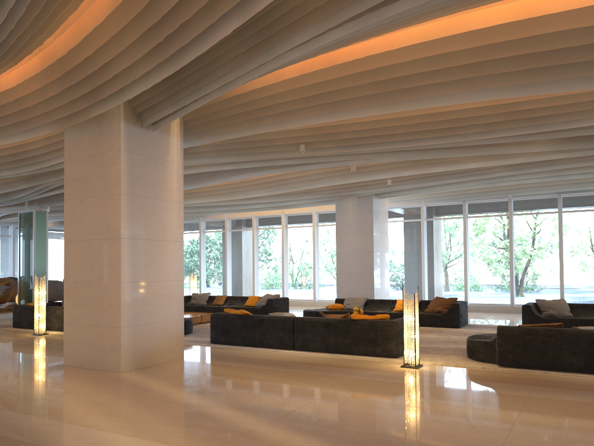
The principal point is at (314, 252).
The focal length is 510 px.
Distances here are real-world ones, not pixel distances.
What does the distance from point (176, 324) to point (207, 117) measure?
10.8 feet

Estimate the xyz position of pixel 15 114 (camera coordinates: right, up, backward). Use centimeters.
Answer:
(-450, 207, -774)

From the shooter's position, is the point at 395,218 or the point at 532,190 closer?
the point at 532,190

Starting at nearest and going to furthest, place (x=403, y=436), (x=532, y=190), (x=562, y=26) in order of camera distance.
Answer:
(x=403, y=436) < (x=562, y=26) < (x=532, y=190)

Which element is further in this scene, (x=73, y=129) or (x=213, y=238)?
(x=213, y=238)

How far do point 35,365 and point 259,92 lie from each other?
528cm

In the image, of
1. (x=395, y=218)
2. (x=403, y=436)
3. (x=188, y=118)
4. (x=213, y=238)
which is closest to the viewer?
(x=403, y=436)

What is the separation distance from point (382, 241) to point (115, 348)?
10.1m

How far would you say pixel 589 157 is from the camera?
34.5 ft

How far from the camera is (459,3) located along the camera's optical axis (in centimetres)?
458

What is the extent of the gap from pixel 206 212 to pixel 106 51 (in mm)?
13754

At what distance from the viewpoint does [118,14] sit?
5182 millimetres

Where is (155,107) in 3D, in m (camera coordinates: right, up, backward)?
(-2.19, 1.99, -7.05)

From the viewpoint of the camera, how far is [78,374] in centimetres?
710

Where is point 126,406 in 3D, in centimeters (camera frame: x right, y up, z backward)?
(-198, -161, -541)

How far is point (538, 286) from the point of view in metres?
15.5

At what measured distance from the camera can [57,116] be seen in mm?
7328

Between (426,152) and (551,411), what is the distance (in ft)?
18.8

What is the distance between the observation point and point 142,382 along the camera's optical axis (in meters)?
6.51

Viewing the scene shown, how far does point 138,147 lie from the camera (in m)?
7.54

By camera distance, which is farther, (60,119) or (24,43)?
(60,119)

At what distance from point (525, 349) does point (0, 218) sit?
21.7 m

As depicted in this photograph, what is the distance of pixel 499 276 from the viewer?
1606 cm
